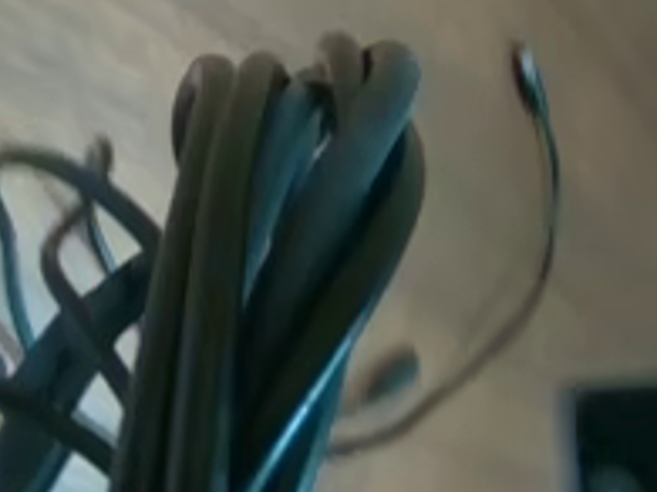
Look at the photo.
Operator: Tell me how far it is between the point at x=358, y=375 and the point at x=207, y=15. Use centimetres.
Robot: 16.0
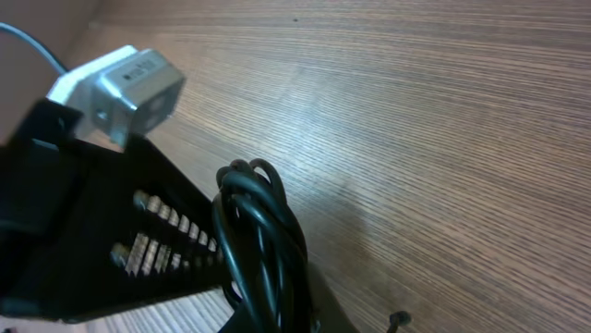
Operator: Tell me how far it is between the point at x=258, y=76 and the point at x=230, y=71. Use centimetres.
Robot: 4.6
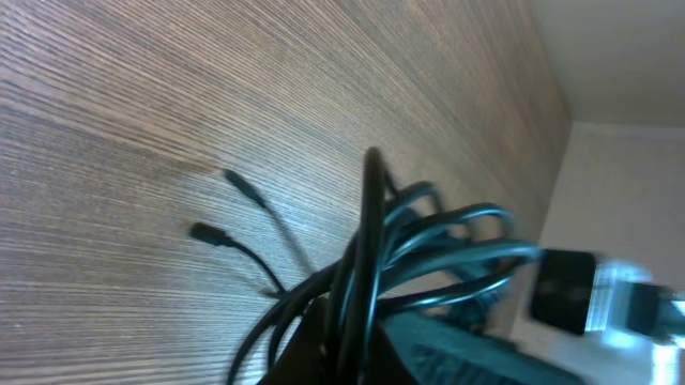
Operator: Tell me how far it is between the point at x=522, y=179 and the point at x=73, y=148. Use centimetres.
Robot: 66.2
